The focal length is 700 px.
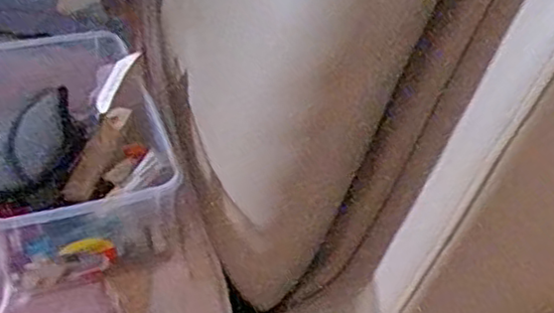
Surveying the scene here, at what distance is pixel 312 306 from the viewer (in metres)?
0.599

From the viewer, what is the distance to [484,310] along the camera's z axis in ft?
1.702

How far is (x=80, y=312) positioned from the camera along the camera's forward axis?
56.9 centimetres

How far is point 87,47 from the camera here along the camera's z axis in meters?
0.790

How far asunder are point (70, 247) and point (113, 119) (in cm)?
13.3

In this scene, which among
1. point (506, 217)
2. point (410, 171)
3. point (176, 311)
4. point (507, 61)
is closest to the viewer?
point (507, 61)

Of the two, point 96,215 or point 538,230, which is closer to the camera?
point 538,230

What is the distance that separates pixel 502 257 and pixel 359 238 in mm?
128

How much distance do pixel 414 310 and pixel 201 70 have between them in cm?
56.9

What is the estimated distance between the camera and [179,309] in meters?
0.606

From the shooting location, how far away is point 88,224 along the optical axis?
1.807 ft

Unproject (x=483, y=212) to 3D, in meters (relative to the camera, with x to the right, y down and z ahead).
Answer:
(0.133, 0.036, 0.455)

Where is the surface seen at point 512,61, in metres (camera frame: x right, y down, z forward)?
(0.140, -0.057, 0.419)

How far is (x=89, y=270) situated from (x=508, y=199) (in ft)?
1.079

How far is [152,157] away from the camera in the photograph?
58.1 cm

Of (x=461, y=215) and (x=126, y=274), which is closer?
(x=461, y=215)

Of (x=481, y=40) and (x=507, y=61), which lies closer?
(x=507, y=61)

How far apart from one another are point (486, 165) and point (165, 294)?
0.304 m

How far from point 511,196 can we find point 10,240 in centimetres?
38.1

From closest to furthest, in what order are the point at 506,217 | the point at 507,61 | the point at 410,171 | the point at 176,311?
the point at 507,61, the point at 506,217, the point at 410,171, the point at 176,311

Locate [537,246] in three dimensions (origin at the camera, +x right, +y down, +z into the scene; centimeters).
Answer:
(18.2, 6.3, 49.2)

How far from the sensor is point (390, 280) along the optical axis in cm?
51.4

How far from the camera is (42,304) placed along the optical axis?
56.6cm
